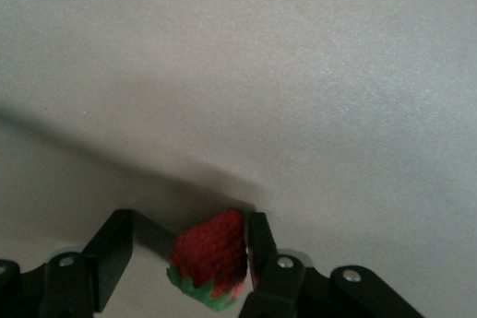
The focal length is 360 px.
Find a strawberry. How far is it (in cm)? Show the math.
Position in the image: (208, 258)
Edges: (201, 301), (217, 214)
Span in pixels = √((217 - 201)² + (301 - 214)²) = 88 px
True span ≈ 3.3 cm
Depth = focal length × true span / span in pixels = 360 × 3.3 / 88 = 13.5 cm
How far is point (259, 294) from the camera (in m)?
0.092
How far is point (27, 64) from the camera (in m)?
0.133
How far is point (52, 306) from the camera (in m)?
0.086
